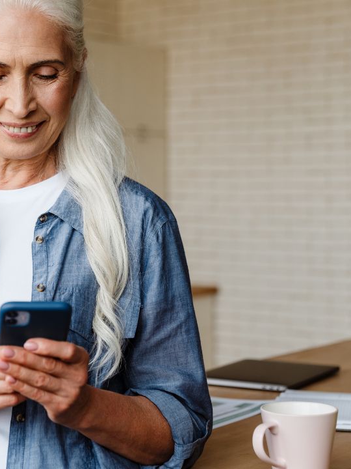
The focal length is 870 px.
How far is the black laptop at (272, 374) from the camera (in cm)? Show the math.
Opposite edges: (208, 370), (322, 379)
True size: about 29.7 cm
Apparent size = sqrt((322 - 208)^2 + (379 - 370)^2) = 114 px
Distance = focal length * true size / apparent size = 870 * 29.7 / 114 = 226.7 cm
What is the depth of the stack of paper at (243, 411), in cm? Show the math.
Opposite edges: (210, 400), (269, 400)
True size: about 13.2 cm
Apparent size = 269 - 210 = 59 px
Distance = focal length * true size / apparent size = 870 * 13.2 / 59 = 194.6 cm
